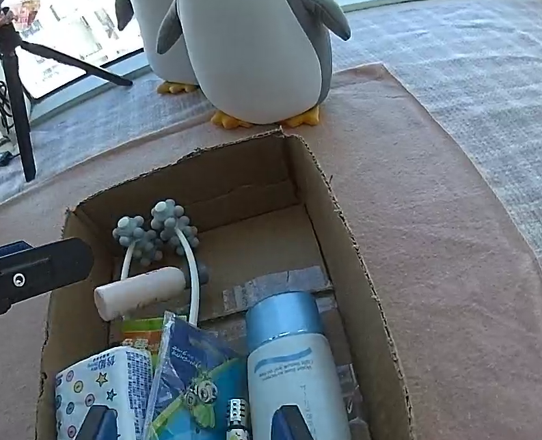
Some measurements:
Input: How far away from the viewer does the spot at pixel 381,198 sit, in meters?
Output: 0.305
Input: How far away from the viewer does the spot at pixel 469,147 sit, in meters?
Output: 0.326
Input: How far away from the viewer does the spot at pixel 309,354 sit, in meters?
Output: 0.200
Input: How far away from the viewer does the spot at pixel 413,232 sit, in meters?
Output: 0.278
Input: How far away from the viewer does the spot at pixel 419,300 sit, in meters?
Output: 0.244
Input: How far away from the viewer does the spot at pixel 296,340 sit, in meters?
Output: 0.207
